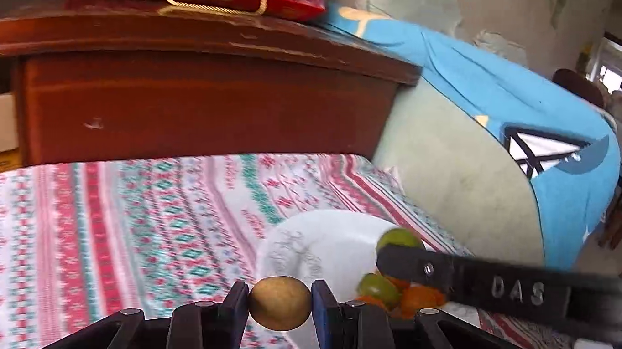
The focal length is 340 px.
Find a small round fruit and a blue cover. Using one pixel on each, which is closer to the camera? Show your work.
Small round fruit: pixel (280, 303), depth: about 13.2 cm
Blue cover: pixel (561, 144), depth: about 27.6 cm
Comparison: 13.2 < 27.6
Closer: small round fruit
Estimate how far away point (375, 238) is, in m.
0.335
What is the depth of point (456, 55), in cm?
37.0
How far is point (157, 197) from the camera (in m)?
0.299
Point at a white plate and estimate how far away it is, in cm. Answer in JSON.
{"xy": [331, 245], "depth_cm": 31.2}
